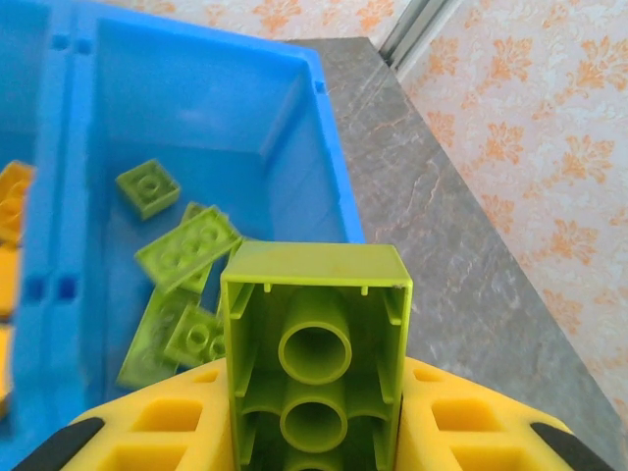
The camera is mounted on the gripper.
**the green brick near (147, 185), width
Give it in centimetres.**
Somewhere near 3.4 centimetres.

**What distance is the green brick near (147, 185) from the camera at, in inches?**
It's about 11.1 inches away.

